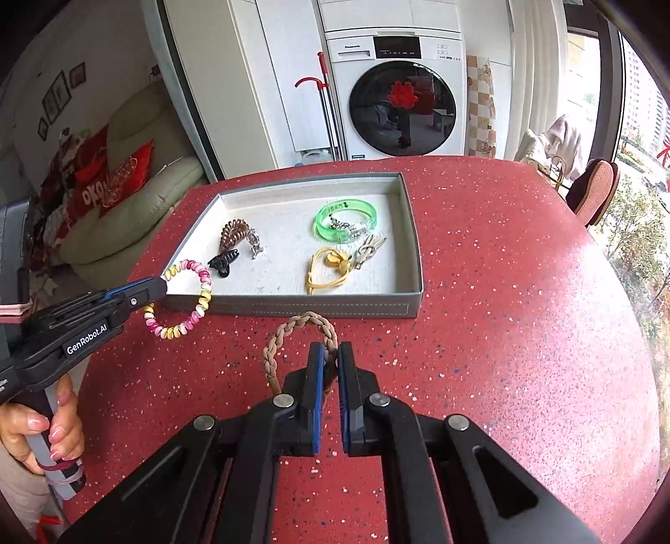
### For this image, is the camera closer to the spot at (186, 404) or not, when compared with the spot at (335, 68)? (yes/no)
yes

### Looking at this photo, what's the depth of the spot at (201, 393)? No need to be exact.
I'd say 0.21 metres.

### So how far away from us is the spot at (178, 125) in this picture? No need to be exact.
1.03 metres or so.

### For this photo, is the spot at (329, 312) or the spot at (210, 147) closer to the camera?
The closer one is the spot at (329, 312).

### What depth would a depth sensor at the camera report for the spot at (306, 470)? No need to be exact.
I'd say 0.15 metres.

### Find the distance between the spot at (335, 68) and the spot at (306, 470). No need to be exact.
Best guess: 1.26 metres.

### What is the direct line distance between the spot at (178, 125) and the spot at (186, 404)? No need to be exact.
They're about 1.46 metres apart.

